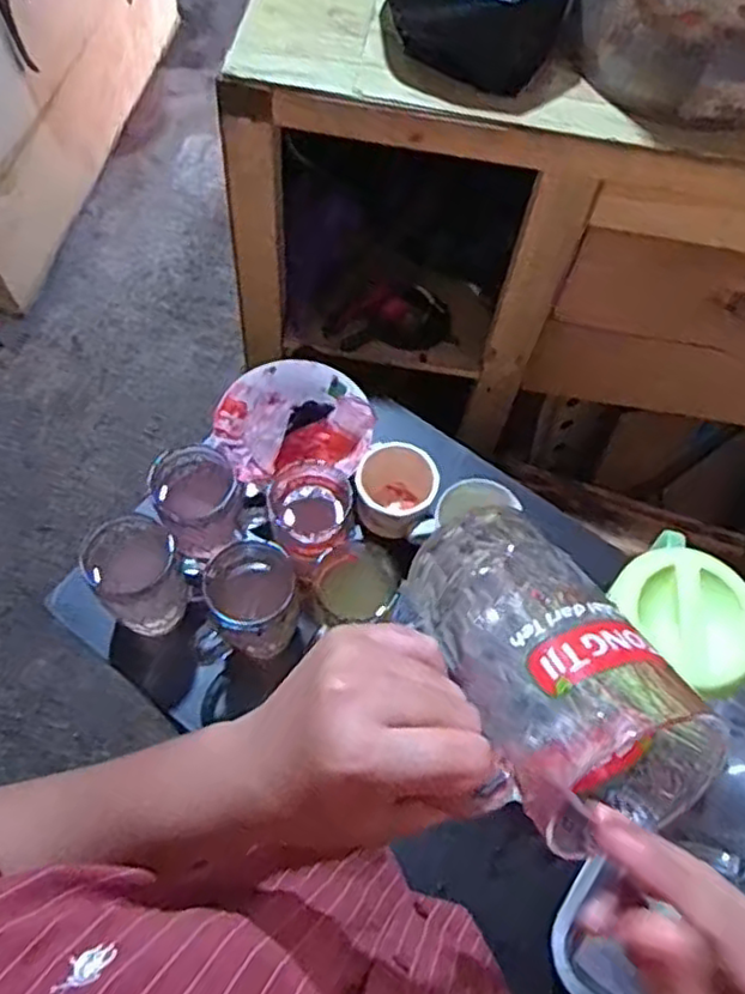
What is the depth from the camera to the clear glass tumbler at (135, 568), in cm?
69.3
